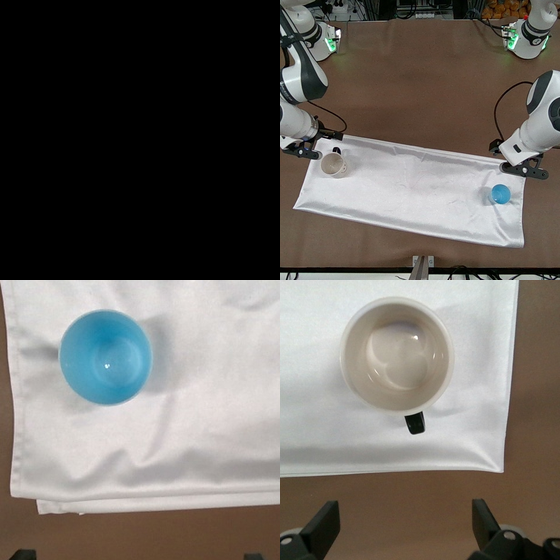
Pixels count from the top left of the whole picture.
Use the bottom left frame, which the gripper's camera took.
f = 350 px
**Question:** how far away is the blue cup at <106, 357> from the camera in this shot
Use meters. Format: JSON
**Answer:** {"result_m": 0.367}

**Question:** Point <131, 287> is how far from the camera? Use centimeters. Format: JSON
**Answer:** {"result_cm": 35.9}

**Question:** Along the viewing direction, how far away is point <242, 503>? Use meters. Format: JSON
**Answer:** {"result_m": 0.377}

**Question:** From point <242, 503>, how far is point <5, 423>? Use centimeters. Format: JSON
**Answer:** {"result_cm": 27.1}

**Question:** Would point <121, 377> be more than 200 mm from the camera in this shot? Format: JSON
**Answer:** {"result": true}

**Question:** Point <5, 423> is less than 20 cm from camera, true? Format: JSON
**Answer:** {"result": false}

